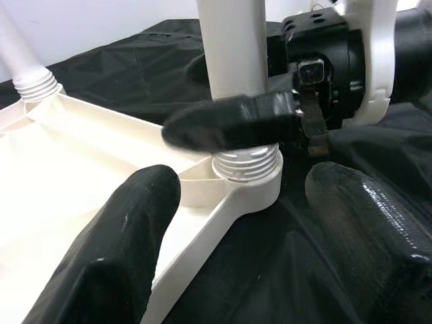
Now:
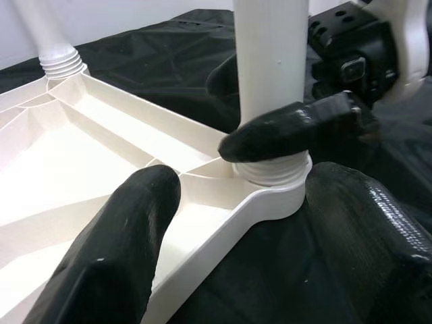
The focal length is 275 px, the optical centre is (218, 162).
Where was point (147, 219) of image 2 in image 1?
on the gripper
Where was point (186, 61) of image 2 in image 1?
[156, 74]
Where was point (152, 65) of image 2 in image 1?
[123, 80]
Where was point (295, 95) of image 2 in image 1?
moved
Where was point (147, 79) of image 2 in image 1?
[119, 95]
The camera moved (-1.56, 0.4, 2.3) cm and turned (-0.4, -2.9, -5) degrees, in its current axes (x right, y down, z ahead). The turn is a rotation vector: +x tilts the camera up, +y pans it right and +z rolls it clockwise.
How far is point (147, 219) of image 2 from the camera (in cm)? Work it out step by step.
Match in image 1: it moves with the camera, so can't triangulate
Estimated depth: about 6.9 cm
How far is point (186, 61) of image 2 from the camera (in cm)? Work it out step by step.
Match in image 1: (156, 74)
Lens distortion: small
Corrected for the turn = (156, 74) rotated by (0.4, 2.9, 5) degrees = (178, 68)
Shift in x = 178 - 186 = -8 px, too small to triangulate
Estimated depth: about 39.8 cm
